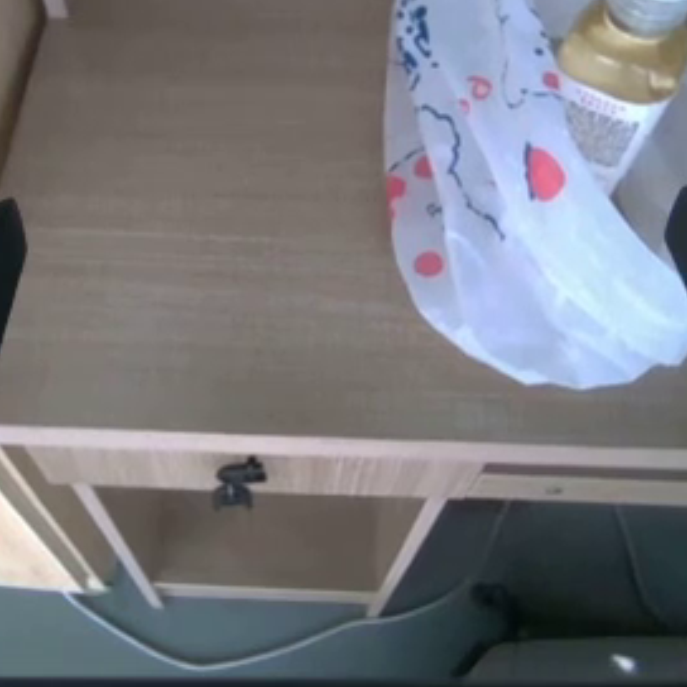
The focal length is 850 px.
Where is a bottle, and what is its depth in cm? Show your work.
Pixel: (627, 44)
Edge pixels: (572, 30), (673, 92)
Size in pixels = √((673 − 572)² + (92 − 30)²) = 119 px
Actual size ≈ 6.0 cm
Depth = focal length × actual size / size in pixels = 850 × 6.0 / 119 = 42.9 cm
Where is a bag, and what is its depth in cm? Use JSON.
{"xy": [544, 281], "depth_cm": 44.4}
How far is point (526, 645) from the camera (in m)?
1.056
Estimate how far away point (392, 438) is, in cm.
46.2
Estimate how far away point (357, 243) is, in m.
0.534
